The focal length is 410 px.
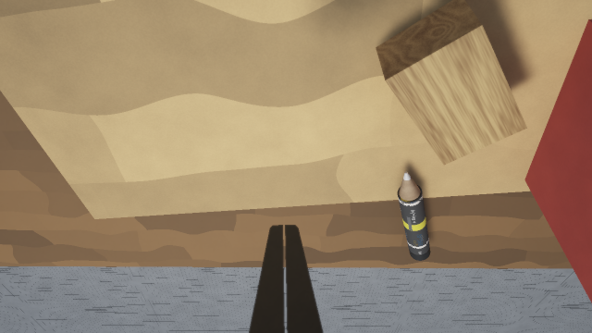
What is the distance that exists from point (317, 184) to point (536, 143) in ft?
0.425

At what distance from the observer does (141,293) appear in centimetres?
189.1

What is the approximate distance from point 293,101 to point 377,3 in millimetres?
63

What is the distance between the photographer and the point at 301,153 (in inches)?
9.42

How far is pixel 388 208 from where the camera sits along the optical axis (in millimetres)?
279

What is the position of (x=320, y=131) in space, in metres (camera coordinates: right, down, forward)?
(0.014, -0.019, 0.228)

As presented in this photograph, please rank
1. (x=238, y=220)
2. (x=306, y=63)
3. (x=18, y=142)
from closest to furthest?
(x=306, y=63), (x=18, y=142), (x=238, y=220)

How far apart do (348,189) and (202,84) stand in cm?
11.4

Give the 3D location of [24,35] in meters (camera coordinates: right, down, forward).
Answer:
(-0.123, -0.059, 0.184)

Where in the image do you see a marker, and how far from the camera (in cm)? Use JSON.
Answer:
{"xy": [413, 218], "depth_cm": 26.1}

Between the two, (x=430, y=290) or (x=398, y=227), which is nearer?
(x=398, y=227)

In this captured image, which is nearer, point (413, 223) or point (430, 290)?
point (413, 223)

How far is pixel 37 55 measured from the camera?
192 mm

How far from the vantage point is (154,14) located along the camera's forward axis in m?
0.178

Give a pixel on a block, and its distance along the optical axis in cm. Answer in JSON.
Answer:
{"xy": [450, 82], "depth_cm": 17.3}

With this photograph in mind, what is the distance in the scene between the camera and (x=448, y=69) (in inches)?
6.63

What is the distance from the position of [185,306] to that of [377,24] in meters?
2.040

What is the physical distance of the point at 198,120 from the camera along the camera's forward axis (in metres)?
0.221

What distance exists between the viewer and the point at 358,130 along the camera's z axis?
227 mm
